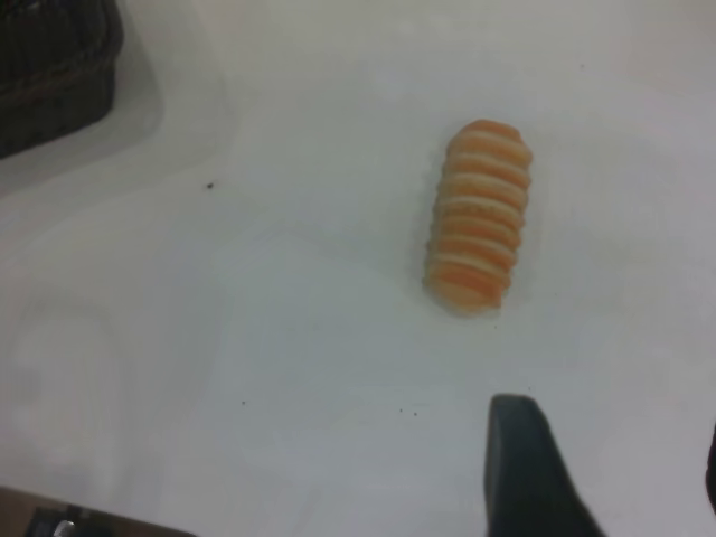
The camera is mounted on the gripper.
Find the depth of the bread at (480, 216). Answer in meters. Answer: Roughly 0.484 m from the viewpoint.
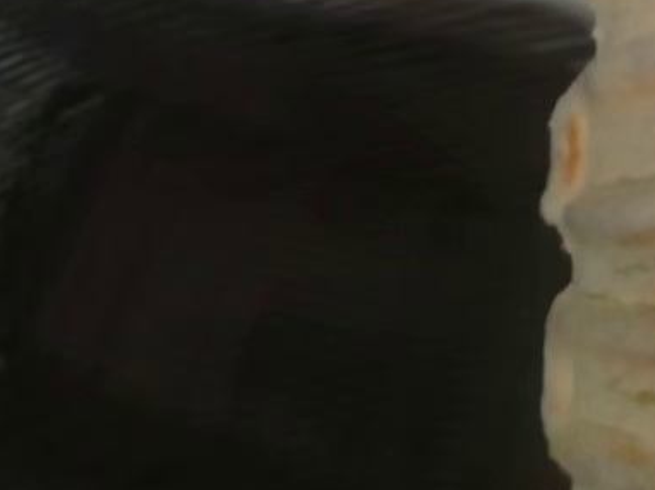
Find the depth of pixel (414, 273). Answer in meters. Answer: Roughly 0.345 m from the viewpoint.
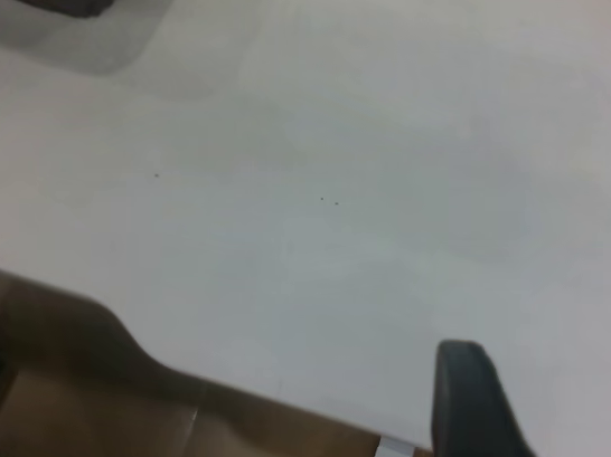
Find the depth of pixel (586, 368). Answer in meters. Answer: Roughly 0.427 m from the viewpoint.
